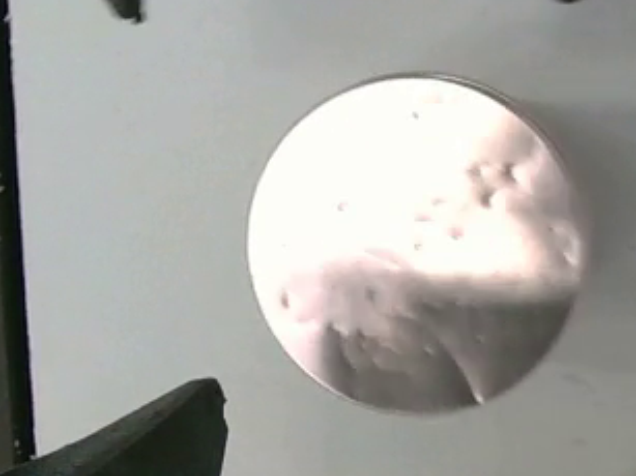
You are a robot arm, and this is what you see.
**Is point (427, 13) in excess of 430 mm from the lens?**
nope

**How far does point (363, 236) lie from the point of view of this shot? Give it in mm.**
Approximately 196 mm.

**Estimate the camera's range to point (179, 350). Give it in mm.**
Its depth is about 283 mm.

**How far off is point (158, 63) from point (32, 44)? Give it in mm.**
Close to 41 mm.

